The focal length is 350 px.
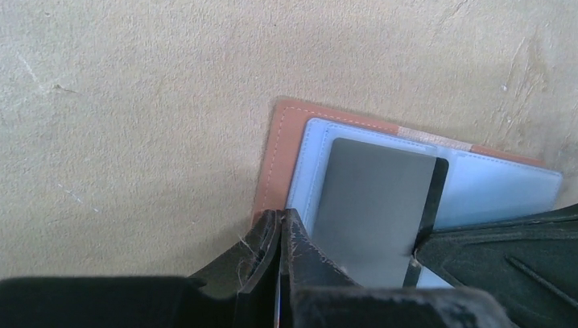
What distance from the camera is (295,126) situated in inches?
5.94

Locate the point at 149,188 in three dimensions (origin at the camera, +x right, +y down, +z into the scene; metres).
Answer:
(-0.054, 0.009, 0.136)

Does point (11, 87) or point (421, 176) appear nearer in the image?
point (11, 87)

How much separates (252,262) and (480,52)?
16.4 centimetres

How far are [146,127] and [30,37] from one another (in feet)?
0.15

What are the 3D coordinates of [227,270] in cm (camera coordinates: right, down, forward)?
(-1.4, 2.5, 8.1)

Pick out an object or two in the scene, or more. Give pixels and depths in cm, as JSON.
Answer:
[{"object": "grey card", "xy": [372, 204], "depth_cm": 16.5}]

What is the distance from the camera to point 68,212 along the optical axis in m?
0.13

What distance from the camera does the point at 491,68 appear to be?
0.595 feet

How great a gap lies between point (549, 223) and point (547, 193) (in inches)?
3.62

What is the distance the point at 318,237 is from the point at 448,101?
9.7cm

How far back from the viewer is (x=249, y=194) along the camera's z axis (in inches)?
5.93

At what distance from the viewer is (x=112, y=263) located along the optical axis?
0.451 feet

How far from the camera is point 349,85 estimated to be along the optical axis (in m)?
0.16

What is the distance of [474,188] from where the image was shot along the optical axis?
0.605 feet

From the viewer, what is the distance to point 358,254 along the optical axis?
0.17 metres

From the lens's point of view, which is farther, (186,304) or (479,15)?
(479,15)
